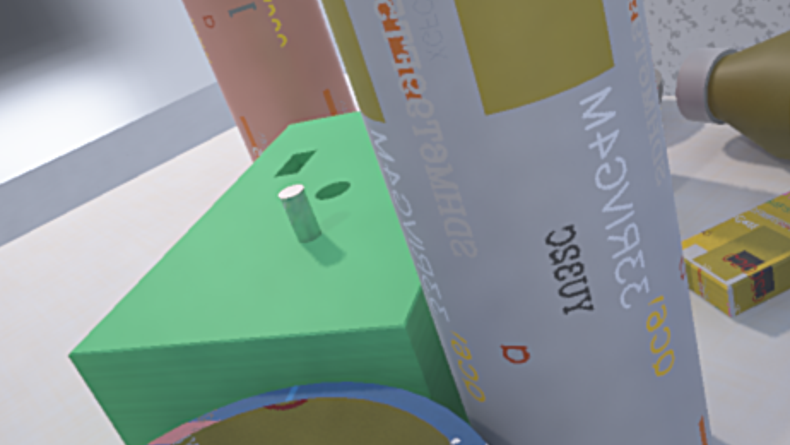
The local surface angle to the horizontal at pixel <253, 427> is 88 deg.
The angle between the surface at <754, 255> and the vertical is 90 deg.
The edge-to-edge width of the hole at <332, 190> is 0.5 in.
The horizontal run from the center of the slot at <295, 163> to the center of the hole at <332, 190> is 1.5 in.
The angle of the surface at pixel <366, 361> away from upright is 0 deg.
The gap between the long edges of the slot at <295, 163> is 0.4 in.
